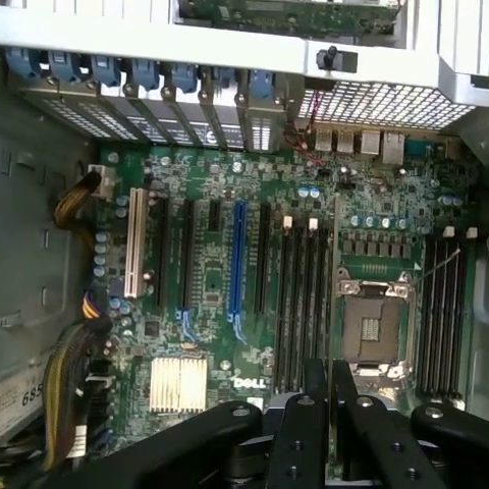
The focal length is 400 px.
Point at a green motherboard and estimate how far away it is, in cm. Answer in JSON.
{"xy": [252, 239], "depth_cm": 33.5}
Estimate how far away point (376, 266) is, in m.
0.344
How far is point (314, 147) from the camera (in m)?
0.333
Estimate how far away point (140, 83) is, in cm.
21.1
